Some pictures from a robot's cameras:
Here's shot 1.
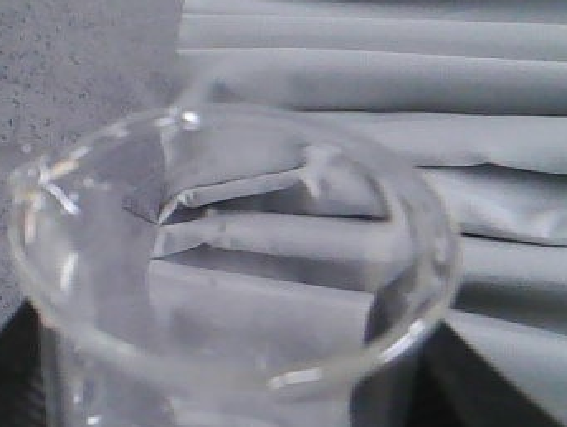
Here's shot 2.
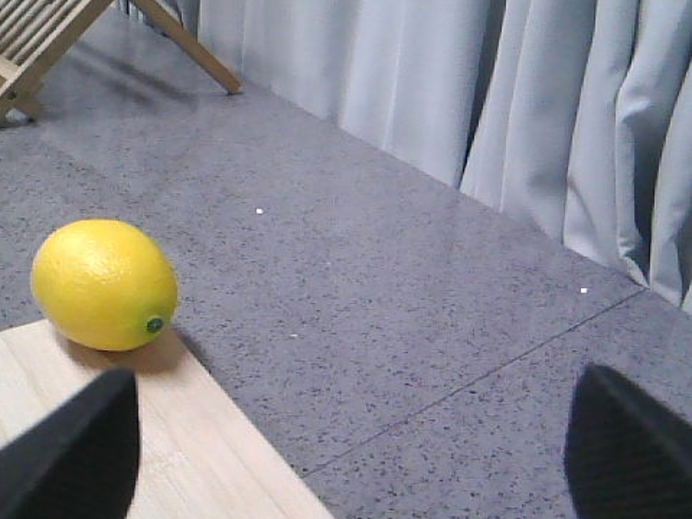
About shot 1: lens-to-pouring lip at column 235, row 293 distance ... 5.4 inches
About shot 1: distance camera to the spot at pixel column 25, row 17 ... 16.3 inches
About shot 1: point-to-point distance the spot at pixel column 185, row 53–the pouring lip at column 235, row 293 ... 21.4 inches
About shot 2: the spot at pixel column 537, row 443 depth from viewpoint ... 15.3 inches
